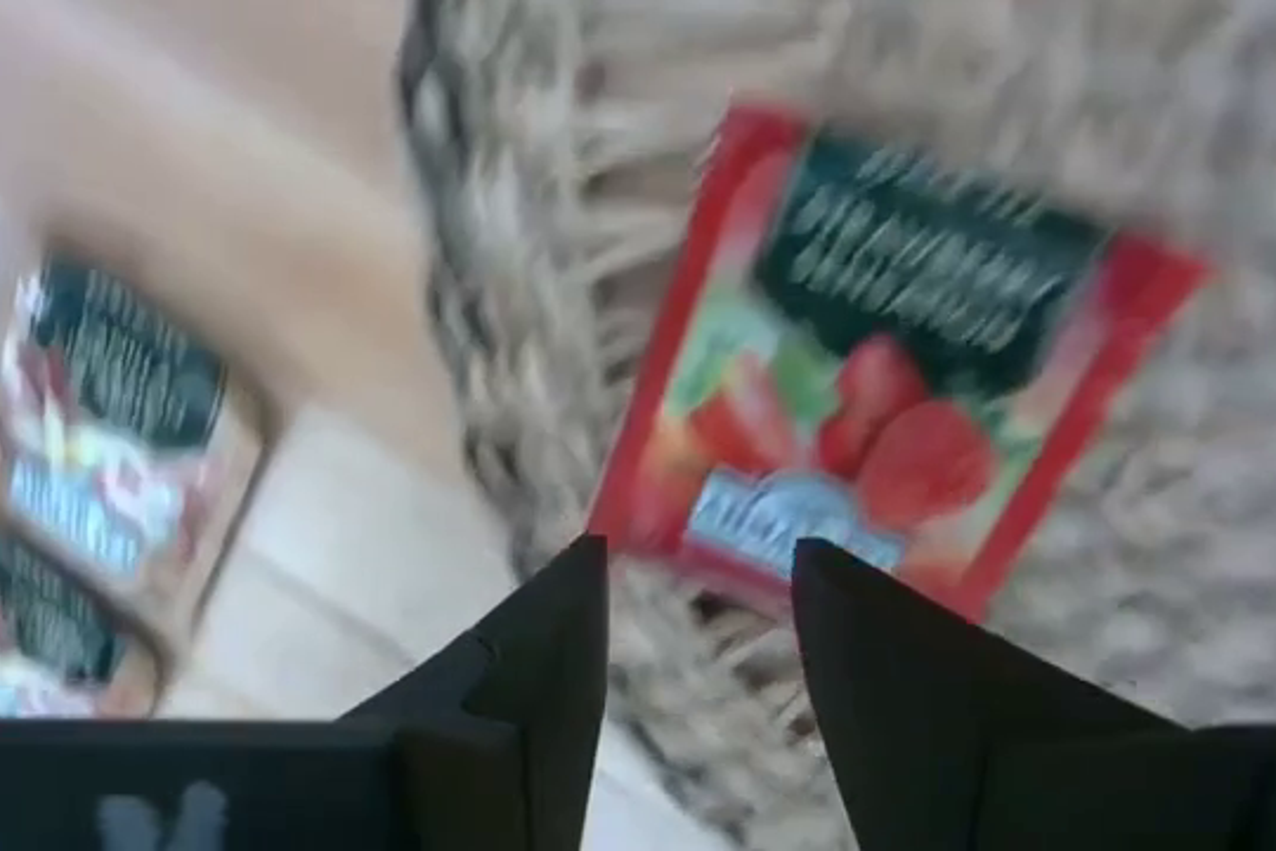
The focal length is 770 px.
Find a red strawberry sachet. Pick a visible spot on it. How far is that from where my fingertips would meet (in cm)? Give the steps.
Where the fingertips would meet: pixel (704, 560), depth: about 10.9 cm
Red strawberry sachet: pixel (913, 320), depth: about 10.3 cm
Ahead = object depth - fingertip depth = 10.3 - 10.9 = -0.6 cm
Right of the fingertips: about 2.8 cm
Down from the fingertips: about -3.3 cm
Straight-line distance = sqrt(ahead^2 + right^2 + down^2) = sqrt((-0.6)^2 + 2.8^2 + (-3.3)^2) = 4.4 cm
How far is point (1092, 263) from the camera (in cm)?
9.9
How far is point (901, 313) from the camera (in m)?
0.103
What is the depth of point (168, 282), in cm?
14.9
